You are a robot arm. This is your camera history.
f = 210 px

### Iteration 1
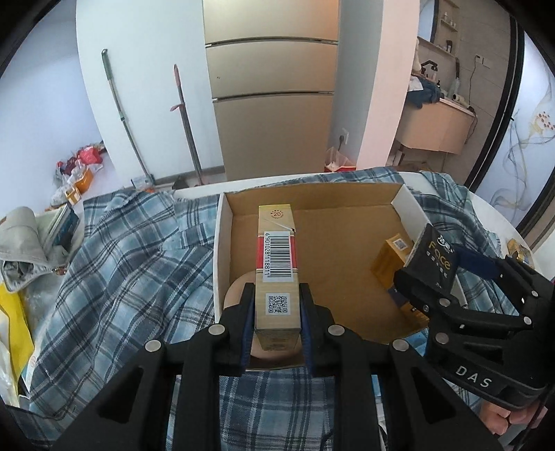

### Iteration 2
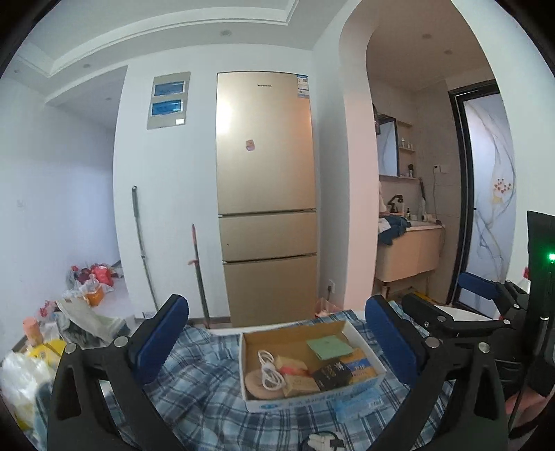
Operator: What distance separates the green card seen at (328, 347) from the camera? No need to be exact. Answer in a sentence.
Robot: The camera is 379mm from the green card seen at (328, 347).
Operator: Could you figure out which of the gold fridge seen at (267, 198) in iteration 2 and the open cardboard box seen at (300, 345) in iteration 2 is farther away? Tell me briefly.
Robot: the gold fridge
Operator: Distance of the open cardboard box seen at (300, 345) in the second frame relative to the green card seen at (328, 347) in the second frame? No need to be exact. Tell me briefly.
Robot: ~65mm
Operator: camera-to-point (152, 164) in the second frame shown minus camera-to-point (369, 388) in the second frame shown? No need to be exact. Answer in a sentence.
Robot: Point (152, 164) in the second frame shown sits 1087mm further back.
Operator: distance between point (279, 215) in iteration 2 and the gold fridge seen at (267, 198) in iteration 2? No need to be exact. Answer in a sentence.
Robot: My estimate is 109mm.
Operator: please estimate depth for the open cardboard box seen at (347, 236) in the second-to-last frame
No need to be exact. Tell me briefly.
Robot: Approximately 244mm.
